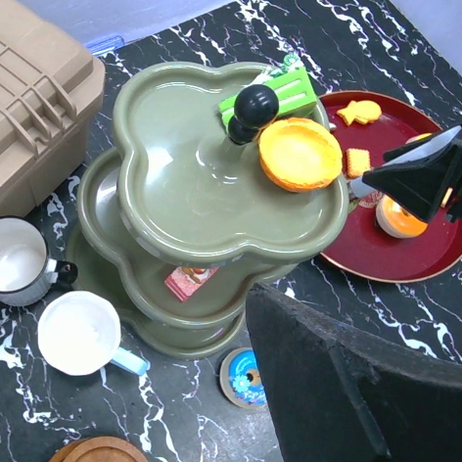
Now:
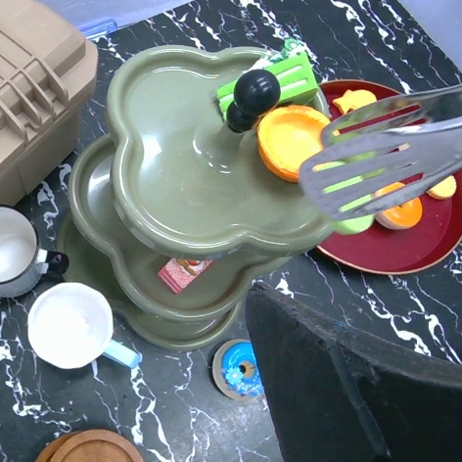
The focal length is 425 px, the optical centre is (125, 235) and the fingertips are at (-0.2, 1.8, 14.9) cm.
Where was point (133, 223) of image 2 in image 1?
[139, 233]
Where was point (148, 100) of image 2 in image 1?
[152, 114]
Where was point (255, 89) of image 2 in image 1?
[255, 103]
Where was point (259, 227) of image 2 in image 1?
[262, 236]
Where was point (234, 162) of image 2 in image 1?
[237, 173]
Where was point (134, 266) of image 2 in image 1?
[141, 275]
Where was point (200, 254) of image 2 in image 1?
[204, 262]
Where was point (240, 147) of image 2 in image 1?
[242, 158]
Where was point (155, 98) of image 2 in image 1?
[159, 112]
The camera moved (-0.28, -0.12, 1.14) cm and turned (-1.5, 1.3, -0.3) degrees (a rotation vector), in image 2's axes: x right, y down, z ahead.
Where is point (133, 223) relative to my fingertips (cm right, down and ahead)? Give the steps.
In image 1: (139, 233)
Lens distortion: small
With the camera's turn undone = (139, 233) rotated by (1.5, -1.3, 0.3) degrees = (129, 222)
Shift in x = 129 - 133 = -4 px, too small to triangulate
Estimated depth ~ 29.2 cm
Right of the camera = (x - centre x) * depth / focal length = (133 - 125) * 29.2 / 425 = 0.5 cm
Down from the camera = (y - centre y) * depth / focal length = (223 - 235) * 29.2 / 425 = -0.8 cm
Offset = (right, down, depth) - fingertips = (0.5, -0.8, 29.2) - (-0.2, 1.8, 14.9) = (0.7, -2.6, 14.3) cm
Would the fingertips close on that exact spot? no
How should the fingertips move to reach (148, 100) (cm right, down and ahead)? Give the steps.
In image 1: (152, 114)
Lens distortion: small
With the camera's turn undone = (152, 114) rotated by (1.5, -1.3, 0.3) degrees = (143, 102)
Shift in x = 143 - 148 = -5 px, too small to triangulate
Estimated depth ~ 33.8 cm
Right of the camera = (x - centre x) * depth / focal length = (148 - 125) * 33.8 / 425 = 1.8 cm
Down from the camera = (y - centre y) * depth / focal length = (100 - 235) * 33.8 / 425 = -10.7 cm
Offset = (right, down, depth) - fingertips = (1.8, -10.7, 33.8) - (-0.2, 1.8, 14.9) = (2.0, -12.5, 18.9) cm
Would the fingertips close on that exact spot? no
